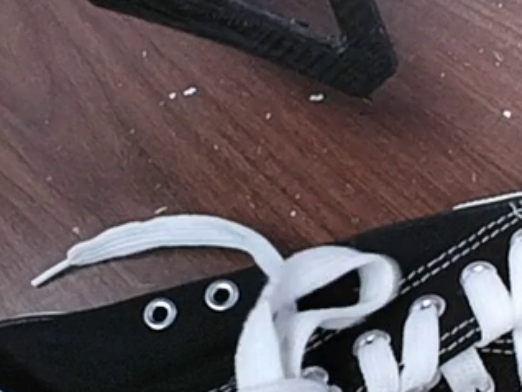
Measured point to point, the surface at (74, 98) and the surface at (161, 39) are 0.045 meters apart.
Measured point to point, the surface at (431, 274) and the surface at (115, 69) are 0.160 meters apart.
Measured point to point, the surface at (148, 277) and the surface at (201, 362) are 0.057 meters apart.
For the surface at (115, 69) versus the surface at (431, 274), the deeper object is the surface at (115, 69).
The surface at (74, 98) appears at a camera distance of 0.228 meters.
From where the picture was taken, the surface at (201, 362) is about 0.138 meters away.
